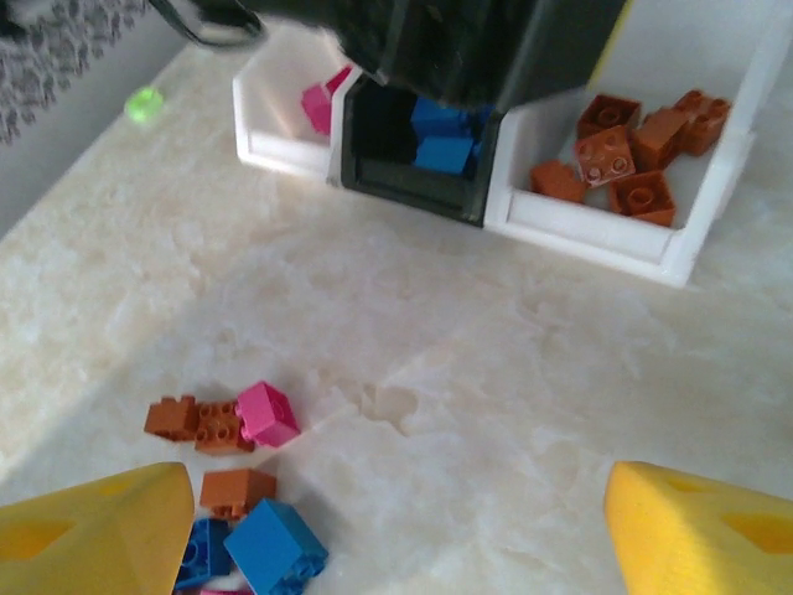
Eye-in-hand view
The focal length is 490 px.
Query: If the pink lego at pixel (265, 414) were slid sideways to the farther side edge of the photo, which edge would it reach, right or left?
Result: right
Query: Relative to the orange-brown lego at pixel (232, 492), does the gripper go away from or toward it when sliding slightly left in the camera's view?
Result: toward
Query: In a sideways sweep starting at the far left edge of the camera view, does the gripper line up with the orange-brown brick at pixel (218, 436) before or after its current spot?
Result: before
